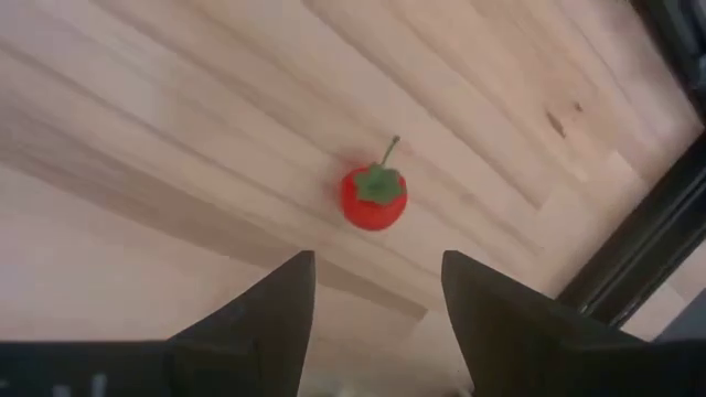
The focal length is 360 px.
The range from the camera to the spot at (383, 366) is 0.30 m.
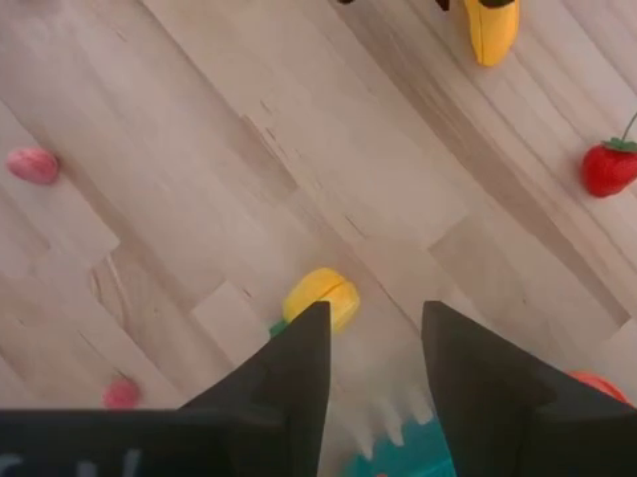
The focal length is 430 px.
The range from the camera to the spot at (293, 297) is 0.32 m.
